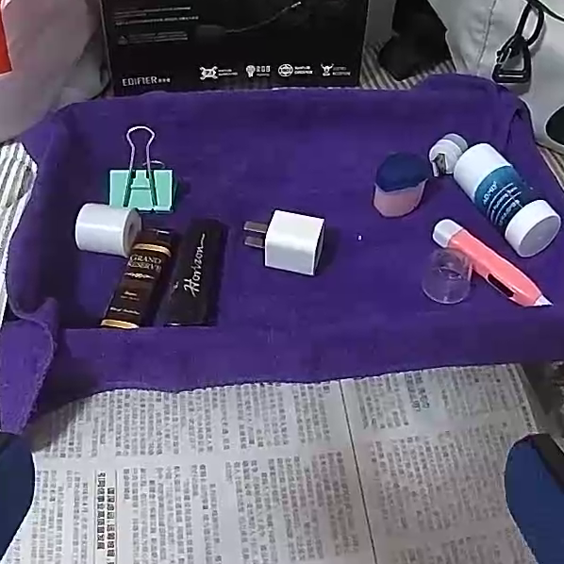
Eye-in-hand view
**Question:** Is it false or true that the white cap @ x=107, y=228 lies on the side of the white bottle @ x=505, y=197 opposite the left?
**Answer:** false

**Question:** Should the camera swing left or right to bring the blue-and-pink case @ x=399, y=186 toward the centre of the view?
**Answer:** right

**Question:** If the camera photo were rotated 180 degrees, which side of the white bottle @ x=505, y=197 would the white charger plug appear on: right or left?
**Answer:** right

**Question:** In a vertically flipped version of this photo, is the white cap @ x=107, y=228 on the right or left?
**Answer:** left

